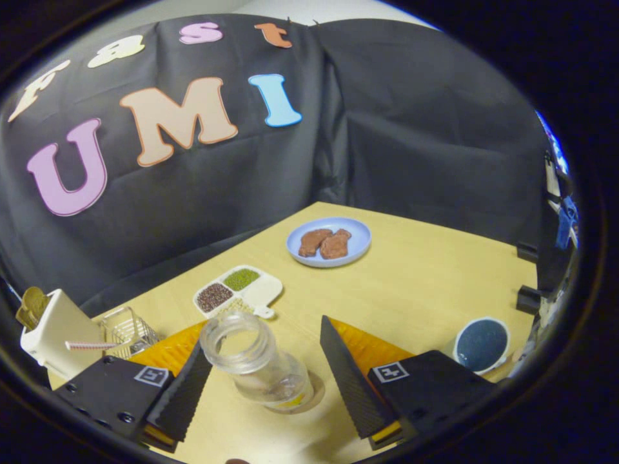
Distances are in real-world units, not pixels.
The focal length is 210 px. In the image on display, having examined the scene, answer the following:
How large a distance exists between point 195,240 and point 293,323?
1.514ft

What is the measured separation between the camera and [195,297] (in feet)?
1.103

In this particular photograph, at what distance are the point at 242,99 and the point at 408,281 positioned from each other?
776mm

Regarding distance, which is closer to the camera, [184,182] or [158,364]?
[158,364]

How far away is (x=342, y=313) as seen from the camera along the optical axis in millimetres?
307

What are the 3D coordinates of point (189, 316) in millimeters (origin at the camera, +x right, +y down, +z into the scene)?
(-218, 184, 319)

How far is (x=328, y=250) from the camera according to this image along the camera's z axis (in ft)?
1.512

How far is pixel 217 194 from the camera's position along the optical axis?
23.87 inches

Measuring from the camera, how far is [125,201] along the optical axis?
16.26 inches

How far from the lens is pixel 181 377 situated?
5.9cm

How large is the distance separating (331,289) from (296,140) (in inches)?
26.28

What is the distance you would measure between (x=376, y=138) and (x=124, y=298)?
4.158 feet

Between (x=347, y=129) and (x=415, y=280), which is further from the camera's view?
(x=347, y=129)

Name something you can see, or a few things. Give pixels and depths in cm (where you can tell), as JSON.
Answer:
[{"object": "small wire basket", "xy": [129, 329]}, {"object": "thin round tan disc", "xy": [317, 395], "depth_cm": 17.7}, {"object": "white holder", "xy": [54, 331]}, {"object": "white-rimmed cup", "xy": [480, 344]}, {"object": "wooden table", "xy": [423, 283], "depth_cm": 33.4}, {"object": "blue plate", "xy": [330, 241], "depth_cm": 48.7}]

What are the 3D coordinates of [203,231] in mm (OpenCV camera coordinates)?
(-328, -3, 600)

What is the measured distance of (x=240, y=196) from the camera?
662mm

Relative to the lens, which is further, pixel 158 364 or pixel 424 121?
pixel 424 121

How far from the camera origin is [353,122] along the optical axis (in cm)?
91.8
